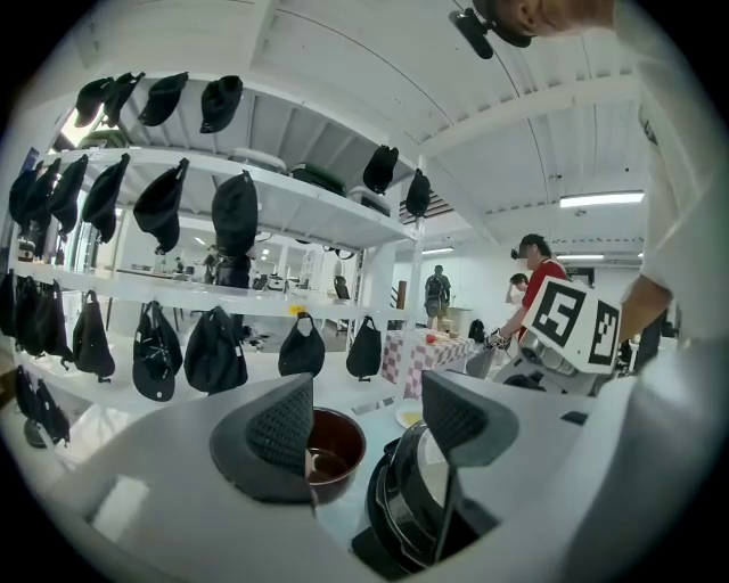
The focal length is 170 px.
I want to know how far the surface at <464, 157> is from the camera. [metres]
1.7
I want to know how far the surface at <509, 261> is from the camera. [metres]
3.3
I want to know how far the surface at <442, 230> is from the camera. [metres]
3.7
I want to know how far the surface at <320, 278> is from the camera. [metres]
4.6
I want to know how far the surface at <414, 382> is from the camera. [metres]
1.1
